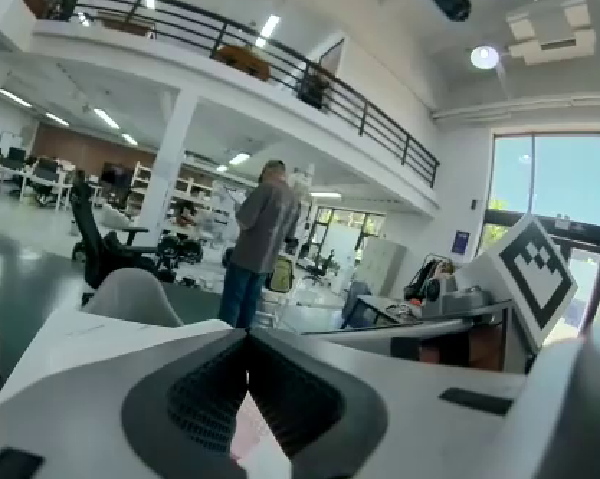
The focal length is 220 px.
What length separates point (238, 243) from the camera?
1544 millimetres

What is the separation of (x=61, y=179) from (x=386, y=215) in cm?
861.6

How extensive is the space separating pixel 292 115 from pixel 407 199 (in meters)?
2.850

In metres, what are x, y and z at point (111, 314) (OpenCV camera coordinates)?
(-0.831, 0.371, 0.740)

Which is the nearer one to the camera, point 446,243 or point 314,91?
point 314,91

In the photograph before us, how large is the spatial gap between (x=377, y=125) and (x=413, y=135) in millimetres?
1315

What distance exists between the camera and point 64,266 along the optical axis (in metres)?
1.576

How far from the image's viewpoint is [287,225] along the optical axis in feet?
5.167

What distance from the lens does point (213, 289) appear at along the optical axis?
2984mm

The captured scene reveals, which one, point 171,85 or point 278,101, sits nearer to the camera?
point 171,85

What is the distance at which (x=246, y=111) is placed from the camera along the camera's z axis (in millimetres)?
2369

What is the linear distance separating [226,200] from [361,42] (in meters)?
4.065

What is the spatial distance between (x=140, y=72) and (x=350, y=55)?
12.161ft

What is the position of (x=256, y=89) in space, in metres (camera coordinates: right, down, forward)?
(-0.459, -1.847, 2.291)

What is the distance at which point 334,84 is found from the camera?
323.3 cm

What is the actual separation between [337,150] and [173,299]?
3024mm

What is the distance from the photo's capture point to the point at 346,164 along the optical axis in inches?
131.46

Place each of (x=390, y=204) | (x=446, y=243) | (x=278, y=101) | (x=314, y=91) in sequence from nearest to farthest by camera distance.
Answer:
1. (x=278, y=101)
2. (x=314, y=91)
3. (x=446, y=243)
4. (x=390, y=204)

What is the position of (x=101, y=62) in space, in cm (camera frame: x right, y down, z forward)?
(-216.8, -205.4, 134.6)

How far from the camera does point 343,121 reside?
11.245 feet

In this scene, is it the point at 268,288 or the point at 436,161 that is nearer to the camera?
the point at 268,288

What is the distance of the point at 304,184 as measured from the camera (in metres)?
3.147

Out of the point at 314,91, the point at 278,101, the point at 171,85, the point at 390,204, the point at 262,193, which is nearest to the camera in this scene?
the point at 262,193
